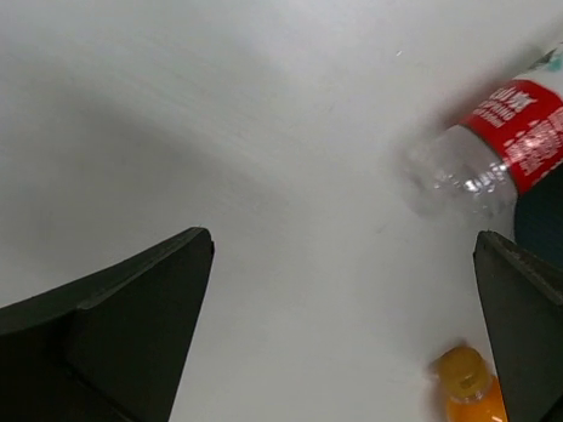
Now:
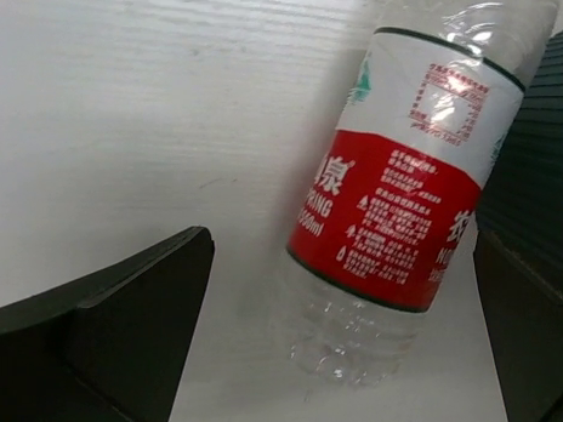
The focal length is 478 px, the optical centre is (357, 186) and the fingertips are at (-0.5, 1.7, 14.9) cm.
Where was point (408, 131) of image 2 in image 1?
out of view
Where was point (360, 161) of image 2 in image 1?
[540, 102]
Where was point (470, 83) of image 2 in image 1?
out of view
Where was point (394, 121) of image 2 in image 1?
out of view
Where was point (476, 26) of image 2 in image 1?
out of view
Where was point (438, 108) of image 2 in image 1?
out of view
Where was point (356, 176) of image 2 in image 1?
[534, 108]
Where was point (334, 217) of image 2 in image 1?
[512, 123]
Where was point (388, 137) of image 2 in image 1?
[562, 99]
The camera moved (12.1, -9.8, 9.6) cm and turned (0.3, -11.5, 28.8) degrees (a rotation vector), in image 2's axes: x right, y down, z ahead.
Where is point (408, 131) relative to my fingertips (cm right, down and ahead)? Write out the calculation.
Same point in image 1: out of view, so can't triangulate
Estimated depth ≈ 15.4 cm
Right of the camera = (x − centre x) × depth ÷ focal length = (408 − 357) × 15.4 ÷ 478 = 1.6 cm
Down from the camera = (y − centre y) × depth ÷ focal length = (131 − 186) × 15.4 ÷ 478 = -1.8 cm
Offset = (right, down, depth) − fingertips = (1.6, -1.8, 15.4) − (-0.5, 1.7, 14.9) = (2.1, -3.5, 0.5) cm
Between the fingers? no
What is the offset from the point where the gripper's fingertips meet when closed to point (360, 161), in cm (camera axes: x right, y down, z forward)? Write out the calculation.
Same point in image 1: (540, 102)
Lens distortion: small
Corrected for the turn = (540, 102) rotated by (-0.3, 11.5, -28.8) degrees = (584, -13)
Disparity in x = 584 − 360 = 224 px
Pixels from centre = 584 − 357 = 227 px
Depth = (focal length × move right − pixels from centre × move ahead) ÷ disparity = (478 × 12.1 − 227 × 9.6) ÷ 224 = (5783.8 − 2179.2) ÷ 224 = 3604.6 ÷ 224 = 16.1 cm
Right of the camera = (x − centre x) × depth ÷ focal length = (360 − 357) × 16.1 ÷ 478 = 0.1 cm
Down from the camera = (y − centre y) × depth ÷ focal length = (161 − 186) × 16.1 ÷ 478 = -0.8 cm
Offset = (right, down, depth) − fingertips = (0.1, -0.8, 16.1) − (-0.5, 1.7, 14.9) = (0.6, -2.5, 1.2) cm
Between the fingers? no
